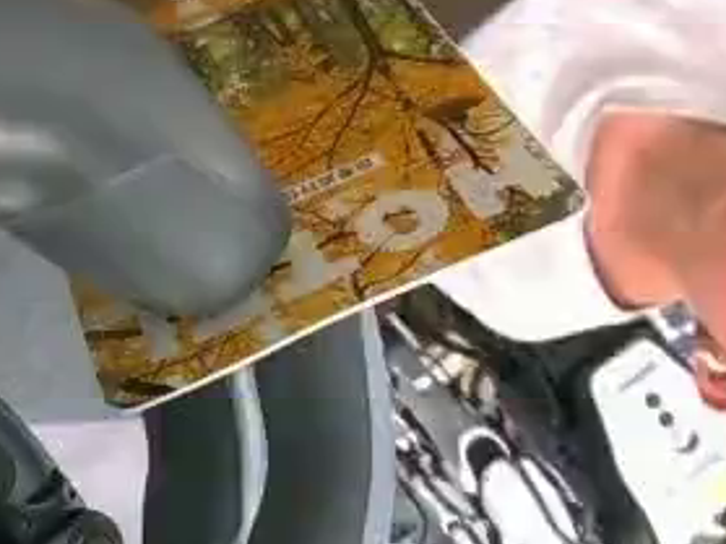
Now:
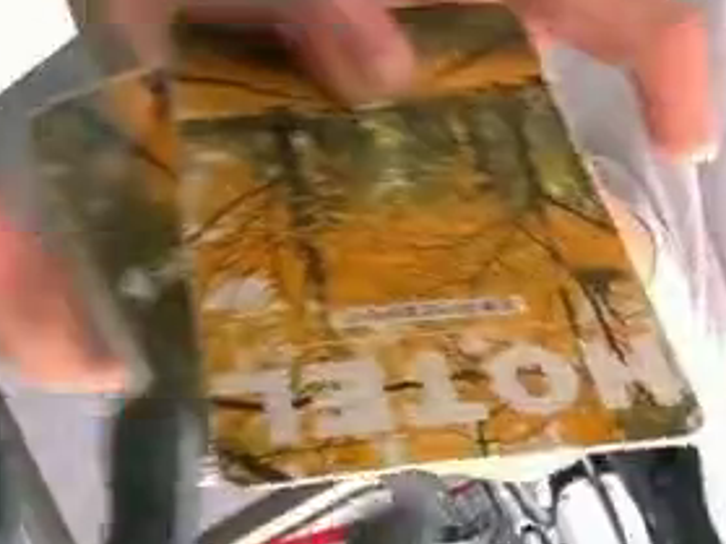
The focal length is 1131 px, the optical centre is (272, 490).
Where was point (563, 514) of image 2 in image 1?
[487, 497]
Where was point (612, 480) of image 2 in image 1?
[530, 463]
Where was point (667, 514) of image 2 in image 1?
[583, 484]
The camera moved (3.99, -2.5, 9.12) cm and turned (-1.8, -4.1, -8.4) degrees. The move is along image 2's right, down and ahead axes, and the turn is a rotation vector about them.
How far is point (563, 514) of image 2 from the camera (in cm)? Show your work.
In image 1: (487, 497)
Lens distortion: small
Without the rotation = (487, 497) rotated by (1.8, 4.1, 8.4) degrees = (571, 499)
Disparity in y = 499 - 514 = -15 px
Pixels from centre = 499 - 490 = 9 px
Depth = (focal length × move down - pixels from centre × move ahead) / disparity = (1131 × (-2.5) - 9 × 9.12) / (-15) = (-2827.5 - 82.08) / (-15) = -2909.58 / (-15) = 194.0 cm
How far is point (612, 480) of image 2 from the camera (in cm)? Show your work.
In image 1: (530, 463)
Lens distortion: small
Without the rotation = (530, 463) rotated by (1.8, 4.1, 8.4) degrees = (620, 471)
Disparity in y = 471 - 480 = -9 px, too small to triangulate
Depth ≈ 191.7 cm
